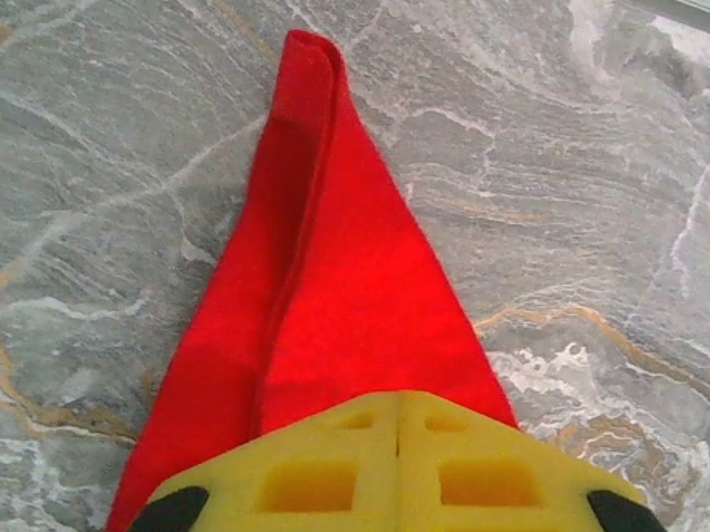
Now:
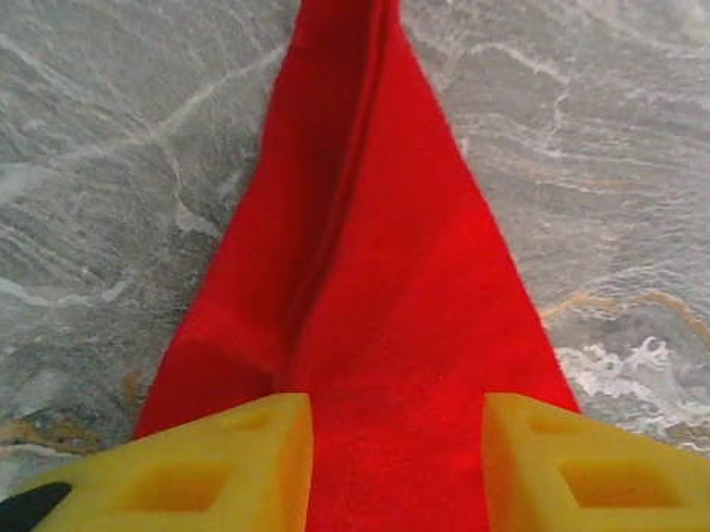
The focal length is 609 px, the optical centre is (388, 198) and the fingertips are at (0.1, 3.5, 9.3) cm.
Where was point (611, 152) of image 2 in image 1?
[533, 191]
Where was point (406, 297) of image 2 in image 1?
[362, 310]
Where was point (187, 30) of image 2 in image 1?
[190, 106]
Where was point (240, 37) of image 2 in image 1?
[231, 110]
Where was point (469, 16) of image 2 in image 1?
[411, 87]
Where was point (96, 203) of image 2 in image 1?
[121, 239]
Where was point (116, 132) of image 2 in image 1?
[137, 185]
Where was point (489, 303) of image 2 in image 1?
[428, 315]
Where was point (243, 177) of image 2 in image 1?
[233, 217]
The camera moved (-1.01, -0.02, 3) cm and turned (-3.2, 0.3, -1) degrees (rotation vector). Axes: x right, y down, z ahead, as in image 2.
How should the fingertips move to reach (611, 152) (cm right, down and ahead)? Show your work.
Same point in image 1: (533, 191)
Lens distortion: small
Without the rotation = (533, 191) rotated by (3.2, -0.3, 1) degrees = (530, 159)
Disparity in x = 530 - 611 = -81 px
Pixels from centre = 530 - 388 = 142 px
Depth = (focal length * move right - pixels from centre * move ahead) / disparity = (609 * (-1.01) - 142 * 3) / (-81) = (-615.09 - 426) / (-81) = -1041.09 / (-81) = 12.9 cm
Right of the camera = (x - centre x) * depth / focal length = (611 - 388) * 12.9 / 609 = 4.7 cm
Down from the camera = (y - centre y) * depth / focal length = (152 - 198) * 12.9 / 609 = -1.0 cm
From the fingertips = (right, down, depth) - fingertips = (4.7, -1.0, 12.9) - (0.1, 3.5, 9.3) = (4.6, -4.5, 3.6) cm
If I closed now, would that point be between the fingertips? no
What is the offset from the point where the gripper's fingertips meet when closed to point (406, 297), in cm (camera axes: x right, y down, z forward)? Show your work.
Same point in image 1: (362, 310)
Lens distortion: small
Without the rotation = (362, 310) rotated by (3.2, -0.3, 1) degrees = (357, 275)
Disparity in x = 357 - 406 = -49 px
Pixels from centre = 357 - 388 = -31 px
Depth = (focal length * move right - pixels from centre * move ahead) / disparity = (609 * (-1.01) - (-31) * 3) / (-49) = (-615.09 - (-93)) / (-49) = -522.09 / (-49) = 10.7 cm
Right of the camera = (x - centre x) * depth / focal length = (406 - 388) * 10.7 / 609 = 0.3 cm
Down from the camera = (y - centre y) * depth / focal length = (297 - 198) * 10.7 / 609 = 1.7 cm
From the fingertips = (right, down, depth) - fingertips = (0.3, 1.7, 10.7) - (0.1, 3.5, 9.3) = (0.2, -1.8, 1.4) cm
If I closed now, would that point be between the fingertips? no
